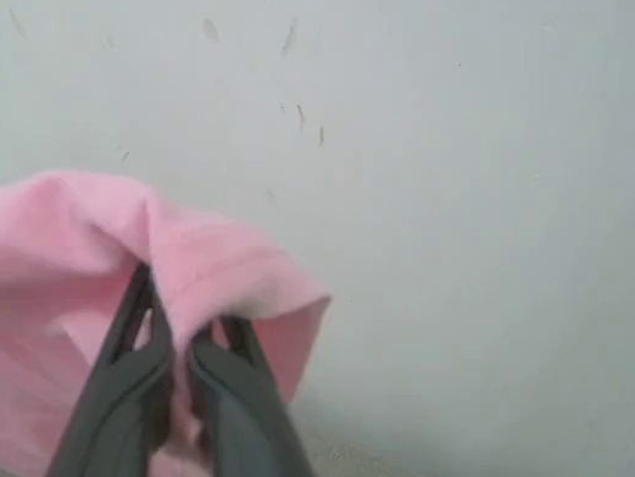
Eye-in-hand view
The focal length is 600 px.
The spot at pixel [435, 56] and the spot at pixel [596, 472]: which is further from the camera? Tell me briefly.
The spot at pixel [596, 472], I'd say.
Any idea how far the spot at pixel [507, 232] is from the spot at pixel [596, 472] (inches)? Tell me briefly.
My estimate is 8.7 inches.
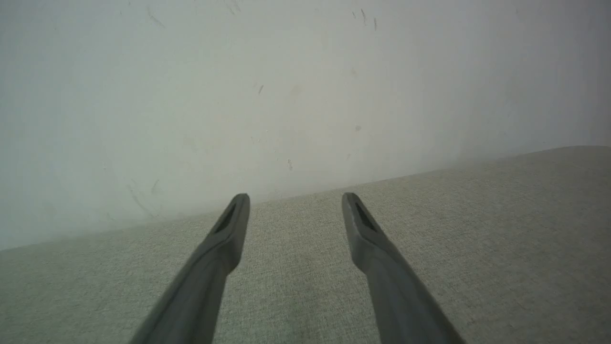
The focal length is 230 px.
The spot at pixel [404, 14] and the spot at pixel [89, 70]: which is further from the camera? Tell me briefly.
The spot at pixel [404, 14], I'd say.
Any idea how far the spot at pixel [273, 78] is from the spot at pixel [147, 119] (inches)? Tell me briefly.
My estimate is 7.1 inches.
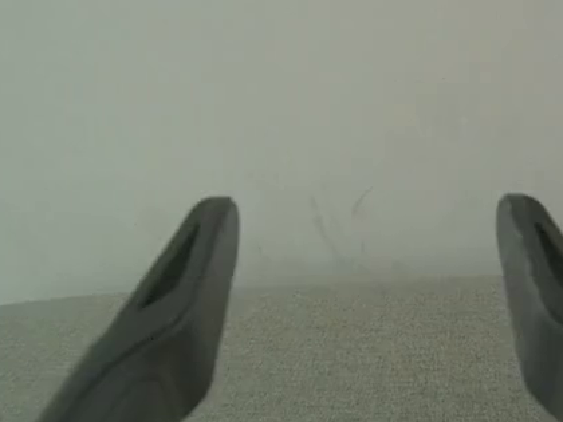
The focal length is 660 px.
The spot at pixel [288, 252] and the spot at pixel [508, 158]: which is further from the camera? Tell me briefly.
The spot at pixel [288, 252], I'd say.
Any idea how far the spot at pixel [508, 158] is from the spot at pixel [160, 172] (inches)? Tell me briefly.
My estimate is 10.2 inches.
